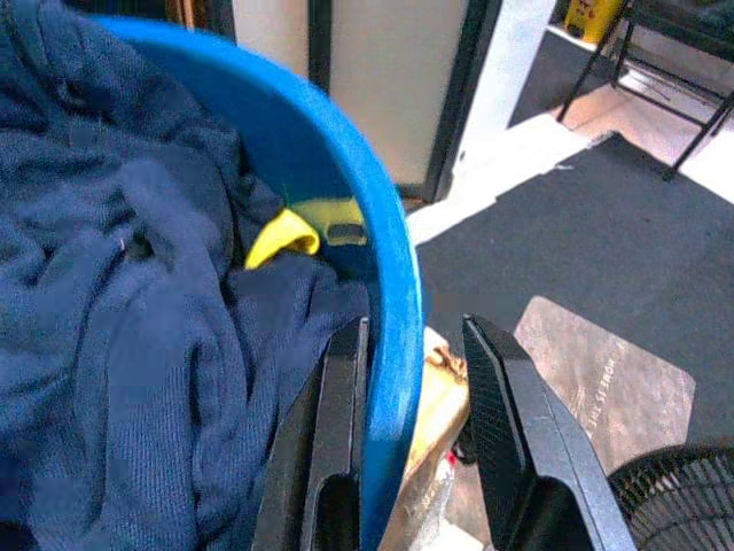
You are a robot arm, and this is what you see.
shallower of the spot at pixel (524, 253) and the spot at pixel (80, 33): spot at pixel (80, 33)
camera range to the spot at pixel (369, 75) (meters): 0.836
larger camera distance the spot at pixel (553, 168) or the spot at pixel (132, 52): spot at pixel (553, 168)
